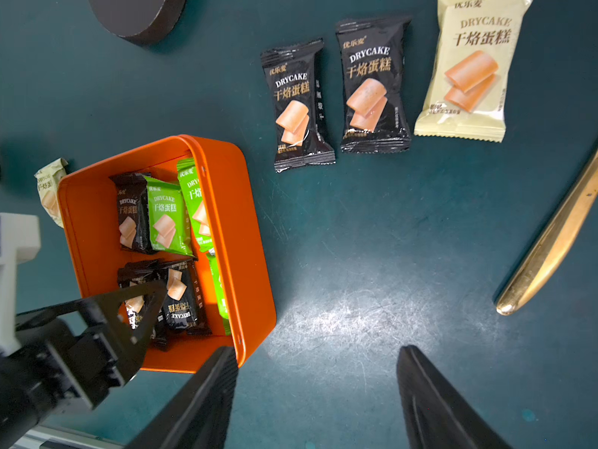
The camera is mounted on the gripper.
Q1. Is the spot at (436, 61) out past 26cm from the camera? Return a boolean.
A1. False

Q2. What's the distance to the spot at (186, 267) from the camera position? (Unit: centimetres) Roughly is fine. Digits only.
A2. 27

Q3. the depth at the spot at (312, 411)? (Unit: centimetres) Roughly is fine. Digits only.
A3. 25

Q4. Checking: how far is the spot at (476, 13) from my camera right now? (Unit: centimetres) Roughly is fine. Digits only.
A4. 15

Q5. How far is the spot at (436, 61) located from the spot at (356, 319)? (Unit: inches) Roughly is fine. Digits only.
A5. 8

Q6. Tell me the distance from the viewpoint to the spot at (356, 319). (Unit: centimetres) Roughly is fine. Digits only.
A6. 22

